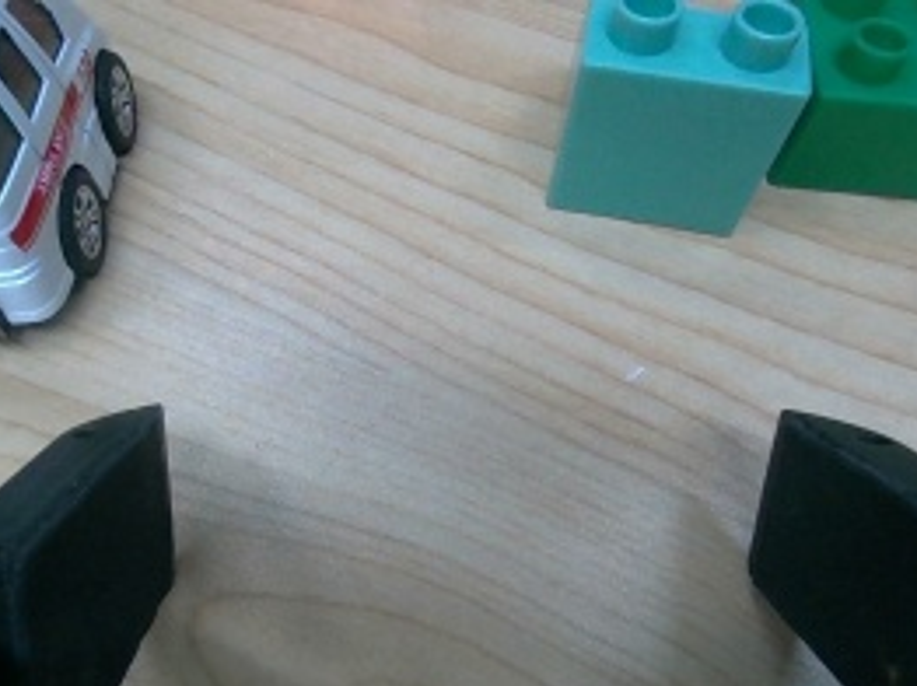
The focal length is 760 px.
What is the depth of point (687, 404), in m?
0.113
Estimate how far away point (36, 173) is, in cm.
10.7
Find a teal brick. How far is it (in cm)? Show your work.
Location: (691, 92)
Edges: (572, 88), (793, 125)
Size in pixels = sqrt((793 - 572)**2 + (125 - 88)**2) = 224 px
Real size ~ 3.2 cm
Depth = focal length * real size / size in pixels = 760 * 3.2 / 224 = 10.9 cm
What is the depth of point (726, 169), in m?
0.117
